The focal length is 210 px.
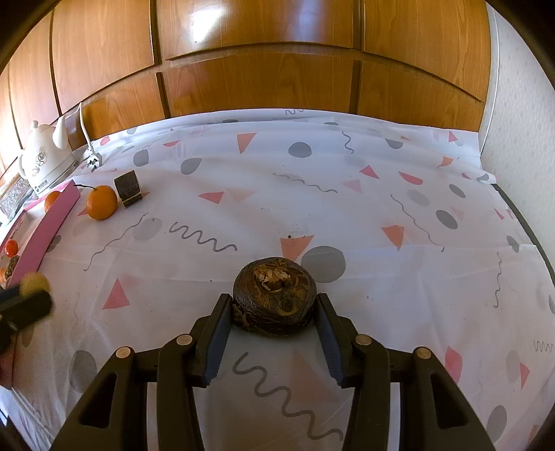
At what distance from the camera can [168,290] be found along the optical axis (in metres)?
0.13

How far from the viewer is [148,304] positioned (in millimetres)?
120

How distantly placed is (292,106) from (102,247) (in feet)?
1.27

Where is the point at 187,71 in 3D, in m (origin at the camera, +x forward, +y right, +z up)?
(0.294, -0.166, 0.331)

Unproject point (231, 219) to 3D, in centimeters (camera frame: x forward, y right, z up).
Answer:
(17.7, -3.4, 1.8)

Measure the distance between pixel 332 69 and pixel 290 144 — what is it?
218 millimetres

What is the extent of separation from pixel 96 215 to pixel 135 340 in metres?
0.16

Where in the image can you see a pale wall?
[519, 122]

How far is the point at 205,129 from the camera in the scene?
326 millimetres

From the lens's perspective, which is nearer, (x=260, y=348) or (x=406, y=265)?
(x=260, y=348)

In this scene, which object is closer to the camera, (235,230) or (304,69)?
(235,230)

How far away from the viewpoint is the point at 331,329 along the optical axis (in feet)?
0.28

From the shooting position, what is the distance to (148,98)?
1.064ft

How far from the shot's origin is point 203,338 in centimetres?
7.8

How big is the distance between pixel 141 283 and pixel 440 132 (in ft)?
1.71

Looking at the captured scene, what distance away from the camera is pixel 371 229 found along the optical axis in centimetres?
16.4

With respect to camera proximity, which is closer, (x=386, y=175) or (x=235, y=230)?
(x=235, y=230)

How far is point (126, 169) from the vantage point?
0.838ft
